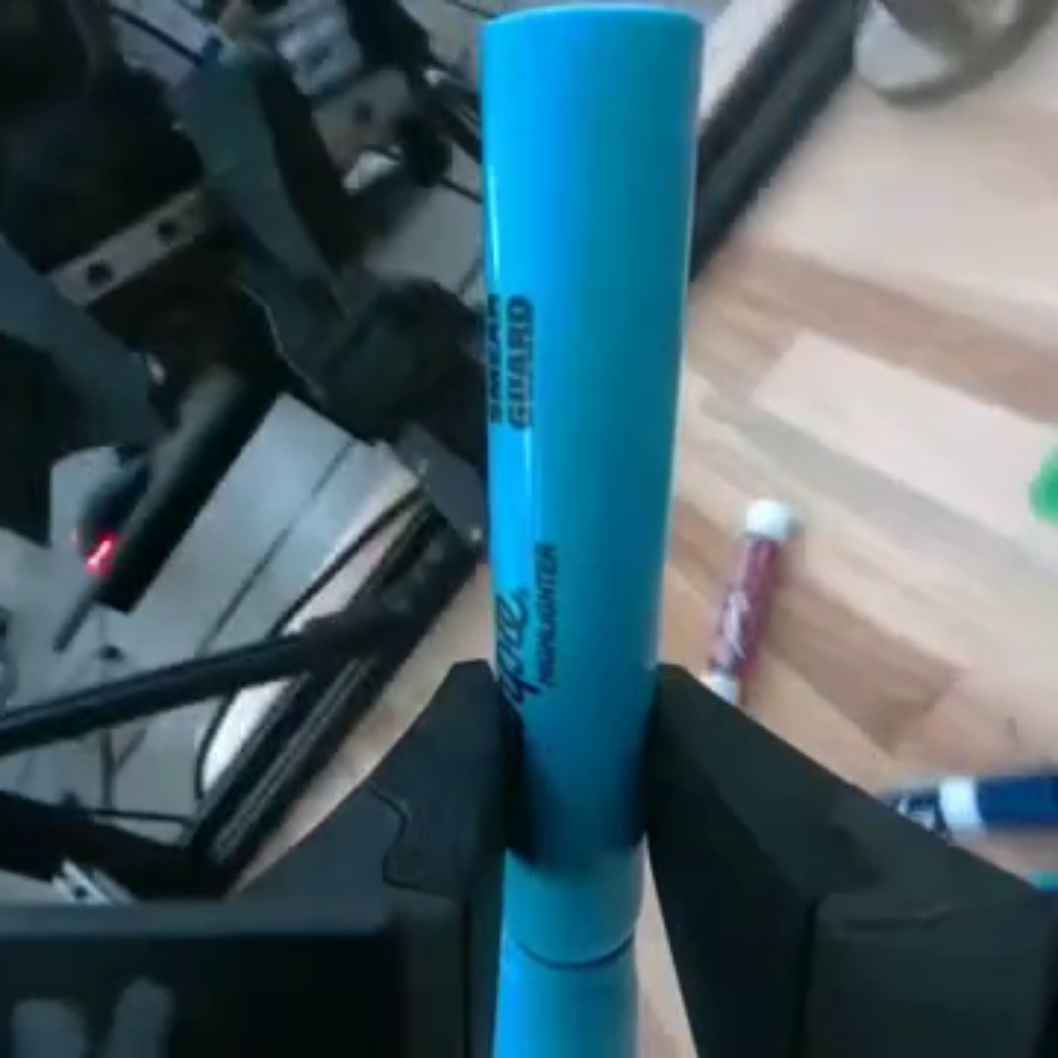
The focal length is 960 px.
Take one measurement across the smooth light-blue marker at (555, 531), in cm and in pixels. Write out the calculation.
True span ≈ 1.5 cm
Endpoints: (492, 531), (665, 531)
Apparent span = 665 - 492 = 173 px
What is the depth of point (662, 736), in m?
0.089
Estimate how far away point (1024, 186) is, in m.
0.402
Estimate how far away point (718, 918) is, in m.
0.076
